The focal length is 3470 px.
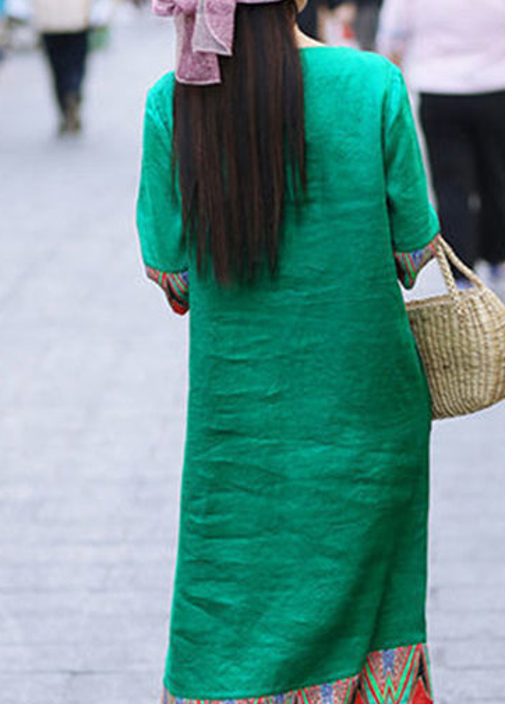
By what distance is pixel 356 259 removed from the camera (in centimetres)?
515

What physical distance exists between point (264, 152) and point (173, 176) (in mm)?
190

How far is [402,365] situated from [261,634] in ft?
1.53

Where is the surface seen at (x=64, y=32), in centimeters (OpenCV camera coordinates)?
(-135, -230, 2501)

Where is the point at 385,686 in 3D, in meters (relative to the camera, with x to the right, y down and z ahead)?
(0.21, 0.53, 5.50)

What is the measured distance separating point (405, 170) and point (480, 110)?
8.38m

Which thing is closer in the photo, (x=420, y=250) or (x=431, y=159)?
(x=420, y=250)

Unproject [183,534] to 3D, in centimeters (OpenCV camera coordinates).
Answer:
(-11, 28, 538)

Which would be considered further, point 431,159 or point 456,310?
point 431,159

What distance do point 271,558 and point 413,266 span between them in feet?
1.62

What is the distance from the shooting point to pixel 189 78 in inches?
196

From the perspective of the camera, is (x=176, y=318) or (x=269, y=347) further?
(x=176, y=318)

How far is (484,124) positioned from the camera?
13520 mm

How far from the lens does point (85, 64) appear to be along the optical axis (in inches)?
991

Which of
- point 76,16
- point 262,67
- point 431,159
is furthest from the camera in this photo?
point 76,16

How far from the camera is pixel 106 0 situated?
97.3 feet

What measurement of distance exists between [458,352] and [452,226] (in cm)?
829

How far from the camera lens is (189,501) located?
5335 millimetres

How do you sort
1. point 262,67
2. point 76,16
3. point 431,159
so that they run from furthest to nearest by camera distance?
point 76,16 → point 431,159 → point 262,67

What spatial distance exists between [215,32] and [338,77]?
237 mm

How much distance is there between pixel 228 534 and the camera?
5265mm

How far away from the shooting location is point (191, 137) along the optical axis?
509 centimetres

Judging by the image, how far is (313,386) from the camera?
17.0 ft
